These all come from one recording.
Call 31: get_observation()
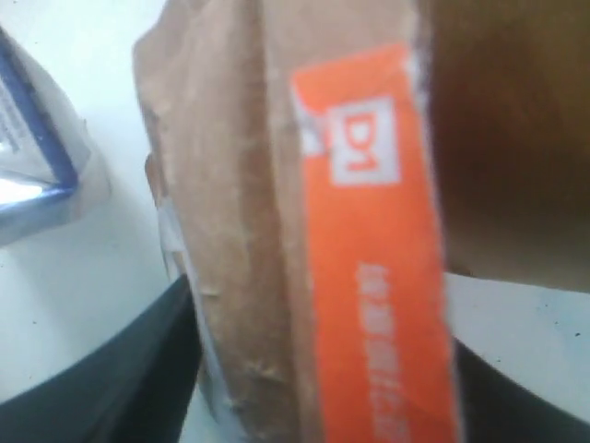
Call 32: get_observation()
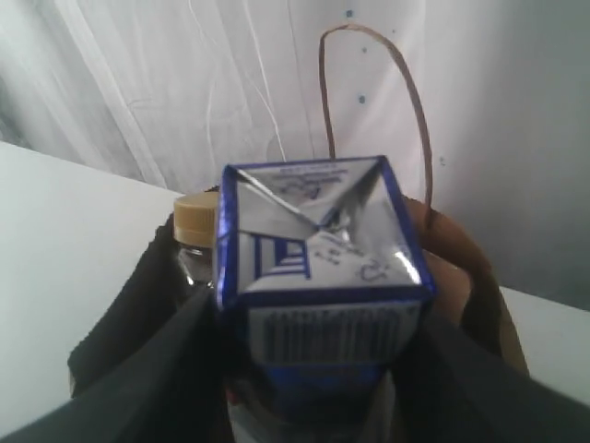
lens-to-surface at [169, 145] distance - 86.0 centimetres.
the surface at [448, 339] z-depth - 8.3 centimetres.
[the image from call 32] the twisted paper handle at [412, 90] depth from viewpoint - 52.6 centimetres.
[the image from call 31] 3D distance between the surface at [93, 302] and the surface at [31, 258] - 3.1 centimetres.
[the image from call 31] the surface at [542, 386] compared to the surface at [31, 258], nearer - The surface at [31, 258].
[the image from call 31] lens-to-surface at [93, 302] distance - 19.5 centimetres.
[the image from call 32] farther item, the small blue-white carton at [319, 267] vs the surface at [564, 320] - The surface at [564, 320].
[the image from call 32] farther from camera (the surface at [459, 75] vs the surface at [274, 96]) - The surface at [274, 96].
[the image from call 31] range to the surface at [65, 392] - 6.7 centimetres.
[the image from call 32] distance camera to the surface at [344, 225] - 8.7 centimetres.
